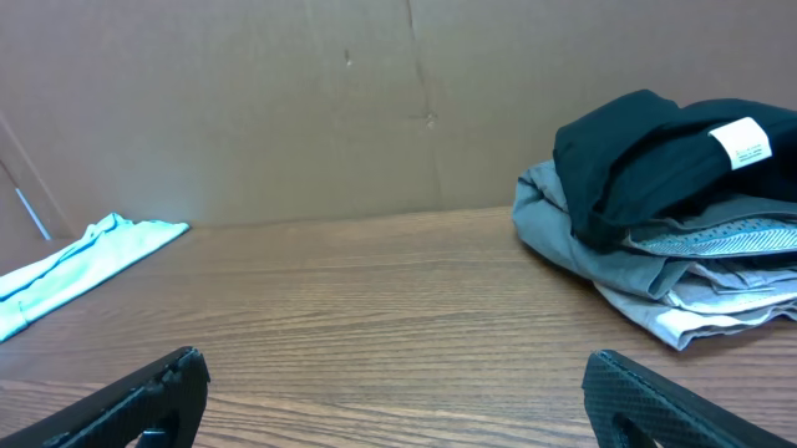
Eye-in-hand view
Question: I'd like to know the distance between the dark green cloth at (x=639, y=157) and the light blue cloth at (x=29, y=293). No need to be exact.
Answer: In the real scene, the dark green cloth at (x=639, y=157) and the light blue cloth at (x=29, y=293) are separated by 830 mm, point to point.

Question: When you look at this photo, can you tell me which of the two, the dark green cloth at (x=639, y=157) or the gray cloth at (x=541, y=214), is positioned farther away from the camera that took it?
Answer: In terms of distance to the camera, between the dark green cloth at (x=639, y=157) and the gray cloth at (x=541, y=214) the larger belongs to the gray cloth.

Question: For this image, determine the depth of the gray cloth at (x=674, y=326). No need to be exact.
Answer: Seen from the camera, the gray cloth at (x=674, y=326) lies at a depth of 301 mm.

